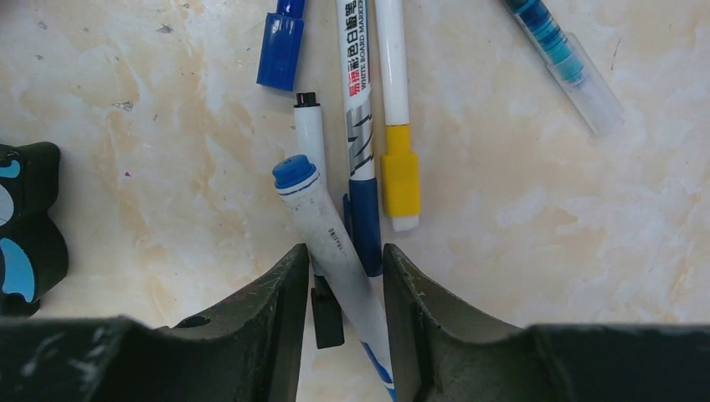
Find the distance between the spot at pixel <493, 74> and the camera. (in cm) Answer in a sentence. It's 14.4 cm away.
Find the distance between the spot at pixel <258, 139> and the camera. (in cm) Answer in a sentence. It's 13.7 cm away.
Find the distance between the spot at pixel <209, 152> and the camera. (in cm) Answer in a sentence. It's 13.6 cm away.
